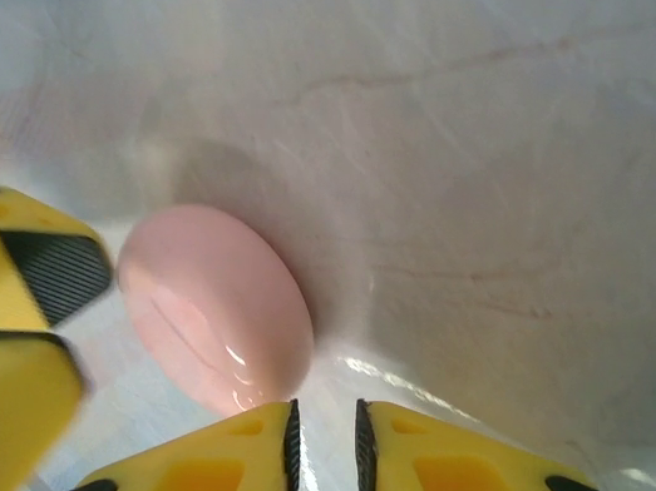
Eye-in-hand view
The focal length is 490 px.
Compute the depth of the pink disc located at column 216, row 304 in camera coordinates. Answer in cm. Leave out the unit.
9.0
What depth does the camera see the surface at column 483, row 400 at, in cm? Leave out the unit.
8.6
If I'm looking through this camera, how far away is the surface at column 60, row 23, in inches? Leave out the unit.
4.5
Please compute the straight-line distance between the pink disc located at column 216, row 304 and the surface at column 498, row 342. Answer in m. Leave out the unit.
0.049
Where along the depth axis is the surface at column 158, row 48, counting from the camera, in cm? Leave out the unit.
9.6
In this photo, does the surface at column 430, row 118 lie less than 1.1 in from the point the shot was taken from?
Nope
